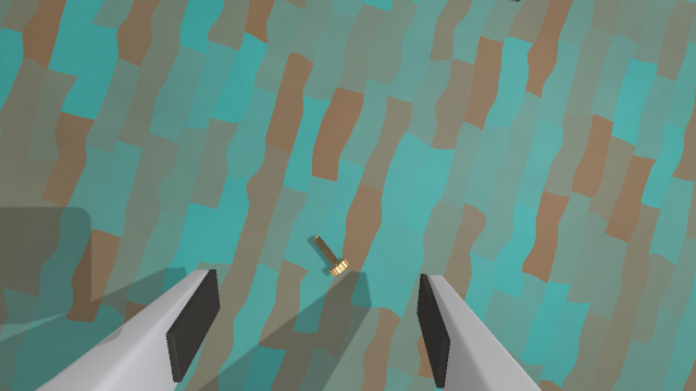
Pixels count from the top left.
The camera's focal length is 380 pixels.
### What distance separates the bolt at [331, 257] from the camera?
approximately 17.5 cm

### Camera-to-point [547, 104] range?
approximately 18.9 cm

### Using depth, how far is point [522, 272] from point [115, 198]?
approximately 19.6 cm

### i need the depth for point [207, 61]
approximately 17.8 cm

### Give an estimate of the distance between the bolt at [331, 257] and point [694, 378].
approximately 19.5 cm

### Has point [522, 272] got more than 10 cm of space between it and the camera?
yes

